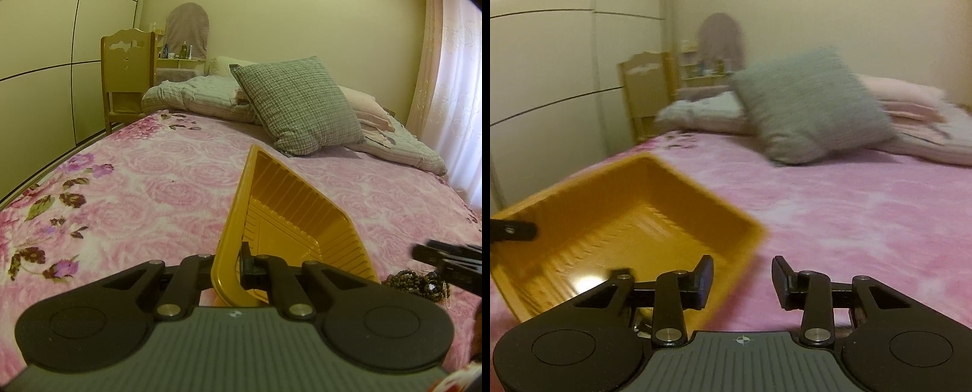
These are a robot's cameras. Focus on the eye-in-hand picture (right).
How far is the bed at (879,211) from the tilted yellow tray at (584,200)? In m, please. 0.475 m.
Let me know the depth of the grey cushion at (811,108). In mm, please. 615 mm.
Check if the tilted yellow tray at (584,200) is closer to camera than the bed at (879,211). Yes.
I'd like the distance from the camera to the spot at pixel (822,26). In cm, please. 154.3 cm.
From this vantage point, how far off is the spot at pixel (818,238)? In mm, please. 358 mm.
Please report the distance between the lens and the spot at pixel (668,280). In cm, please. 8.7 cm.
